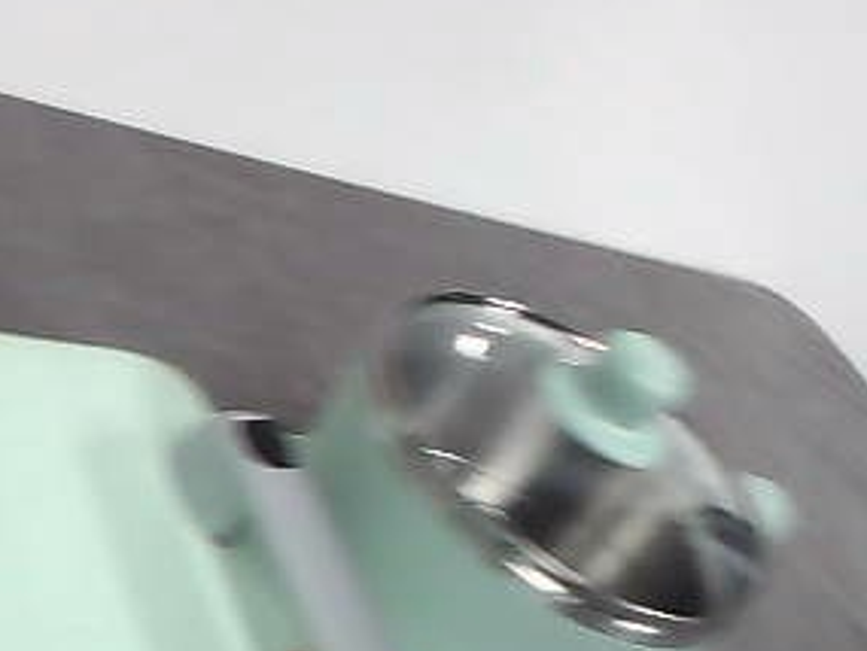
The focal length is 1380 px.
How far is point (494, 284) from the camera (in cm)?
89.5
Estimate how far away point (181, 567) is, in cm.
41.4
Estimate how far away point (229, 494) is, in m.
0.41
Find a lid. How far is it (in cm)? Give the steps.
Pixel: (539, 433)
Edges: (435, 296), (731, 615)
Apparent span = sqrt((731 - 435)^2 + (615 - 296)^2) = 435 px
Actual span ≈ 15.0 cm
Distance = focal length * actual span / apparent span = 1380 * 15.0 / 435 = 47.6 cm
